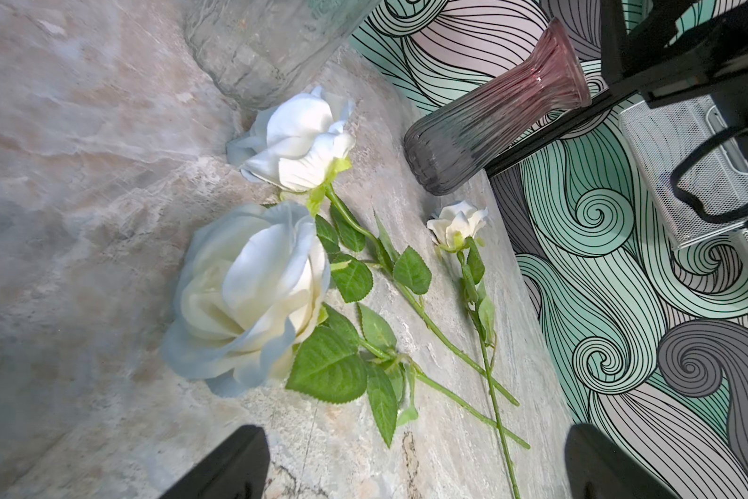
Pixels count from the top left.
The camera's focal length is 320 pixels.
If a laser dot intended for the purple vase fell on the white rose at (257, 269), would the dot be off to the right or left of where it should be?
(1) left (2) right
Answer:
1
Someone faces the lens and wants the purple vase. Starting from the white rose at (257, 269), which way should they reach, their right or left?
(1) right (2) left
Answer:
2
With +z pointing forward from the camera, does the white rose at (257, 269) have the greater z coordinate compared with the purple vase?
(1) no (2) yes
Answer:
1
Moving straight at a fixed speed, which of the white rose at (257, 269) or the purple vase would take the camera fewer seconds to touch?
(1) the purple vase (2) the white rose
Answer:
2
If the robot collected items in top-down order as shown in the photo, which of the white rose at (257, 269) or the purple vase would be collected later?
(1) the white rose (2) the purple vase
Answer:
1
